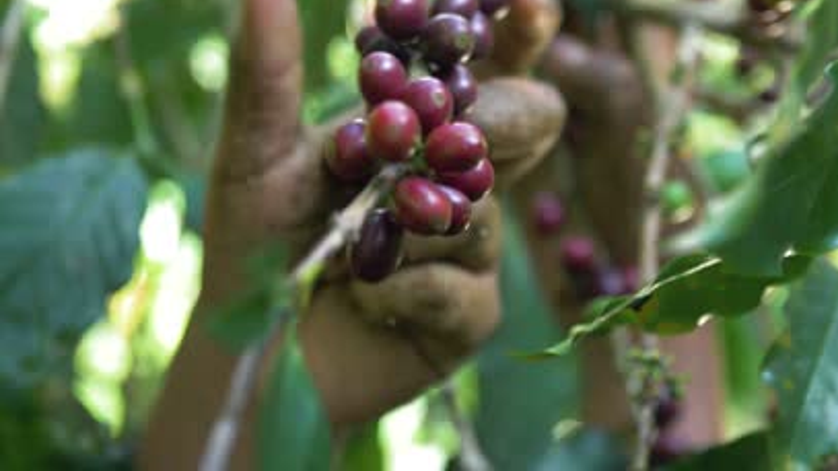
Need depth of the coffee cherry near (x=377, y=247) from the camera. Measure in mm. 404 millimeters
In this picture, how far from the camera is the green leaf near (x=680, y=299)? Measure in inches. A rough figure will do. 17 inches
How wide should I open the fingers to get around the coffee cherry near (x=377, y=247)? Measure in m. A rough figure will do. 0.01 meters
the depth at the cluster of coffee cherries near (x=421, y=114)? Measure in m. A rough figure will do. 0.40 meters
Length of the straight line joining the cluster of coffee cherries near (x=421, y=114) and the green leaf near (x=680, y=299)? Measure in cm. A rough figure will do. 8 centimeters
